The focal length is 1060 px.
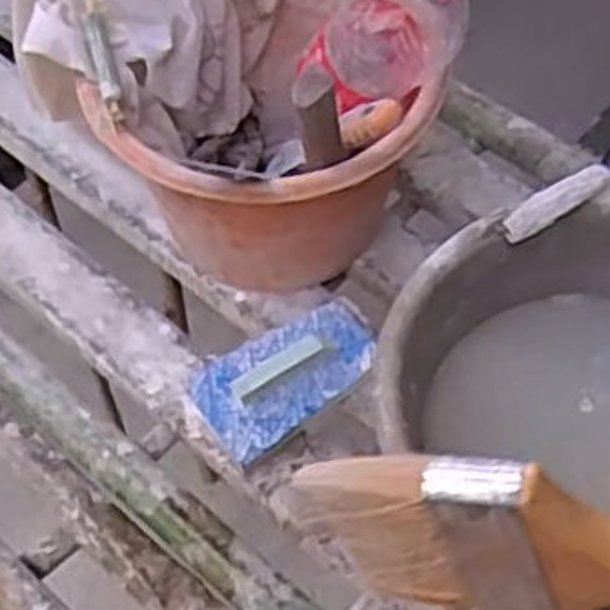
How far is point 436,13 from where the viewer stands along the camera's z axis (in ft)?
2.425

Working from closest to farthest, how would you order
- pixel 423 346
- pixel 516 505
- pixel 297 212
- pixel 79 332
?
pixel 516 505, pixel 423 346, pixel 297 212, pixel 79 332

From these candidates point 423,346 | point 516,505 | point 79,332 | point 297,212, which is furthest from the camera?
point 79,332

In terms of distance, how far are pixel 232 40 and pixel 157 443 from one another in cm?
33.0

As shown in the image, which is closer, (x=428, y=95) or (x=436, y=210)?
(x=428, y=95)

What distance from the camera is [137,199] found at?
3.125ft

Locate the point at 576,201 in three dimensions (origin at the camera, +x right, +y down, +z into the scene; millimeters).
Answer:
(175, -67, 691)

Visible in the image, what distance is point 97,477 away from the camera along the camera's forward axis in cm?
82.2

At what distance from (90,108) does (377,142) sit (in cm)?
21.1

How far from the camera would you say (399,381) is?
0.653 metres

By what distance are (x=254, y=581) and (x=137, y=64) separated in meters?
0.389

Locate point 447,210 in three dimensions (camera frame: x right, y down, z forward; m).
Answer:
(0.126, -0.084, 0.950)

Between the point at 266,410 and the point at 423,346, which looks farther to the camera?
the point at 266,410

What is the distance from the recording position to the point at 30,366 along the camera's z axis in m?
0.867

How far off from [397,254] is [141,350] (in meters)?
0.234

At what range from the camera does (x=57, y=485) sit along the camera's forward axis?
811 mm

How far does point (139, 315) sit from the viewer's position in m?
0.897

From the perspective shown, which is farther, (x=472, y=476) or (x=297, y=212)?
(x=297, y=212)

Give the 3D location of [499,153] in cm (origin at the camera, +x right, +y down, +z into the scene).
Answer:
(18.4, -14.3, 101.0)

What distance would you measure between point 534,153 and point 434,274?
35.5 cm

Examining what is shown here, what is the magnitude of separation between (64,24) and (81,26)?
12 millimetres

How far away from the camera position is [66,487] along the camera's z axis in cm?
81.0

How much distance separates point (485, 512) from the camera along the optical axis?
0.350 metres
